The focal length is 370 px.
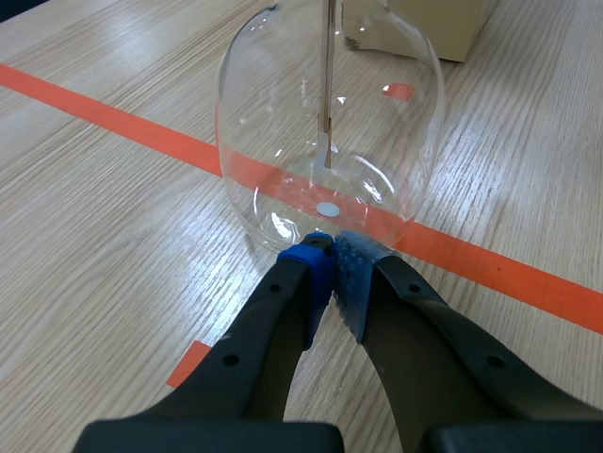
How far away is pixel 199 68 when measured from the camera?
11.29 inches

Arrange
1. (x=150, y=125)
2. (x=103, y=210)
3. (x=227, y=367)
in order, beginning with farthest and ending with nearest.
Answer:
(x=150, y=125) > (x=103, y=210) > (x=227, y=367)

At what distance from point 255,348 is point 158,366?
99 millimetres

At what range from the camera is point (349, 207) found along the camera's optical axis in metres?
0.188

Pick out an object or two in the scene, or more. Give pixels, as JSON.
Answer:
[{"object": "flask", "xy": [330, 142]}]

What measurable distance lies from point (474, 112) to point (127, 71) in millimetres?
260

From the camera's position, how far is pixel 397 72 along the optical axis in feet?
0.881

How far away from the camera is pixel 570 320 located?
0.152 m

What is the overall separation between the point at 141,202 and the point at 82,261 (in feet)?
0.142

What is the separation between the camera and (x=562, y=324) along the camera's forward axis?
0.151 meters

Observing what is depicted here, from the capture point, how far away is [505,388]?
0.199 ft

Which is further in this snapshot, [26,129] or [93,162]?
[26,129]

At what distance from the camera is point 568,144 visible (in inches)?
8.45

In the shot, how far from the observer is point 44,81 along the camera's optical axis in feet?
0.942

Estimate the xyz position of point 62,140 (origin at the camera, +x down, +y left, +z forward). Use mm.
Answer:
(-62, 159, 242)

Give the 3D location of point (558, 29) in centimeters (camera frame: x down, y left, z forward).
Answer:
(-16.4, -20.4, 29.3)

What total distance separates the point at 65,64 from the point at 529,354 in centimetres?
37.7

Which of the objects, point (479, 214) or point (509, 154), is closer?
point (479, 214)
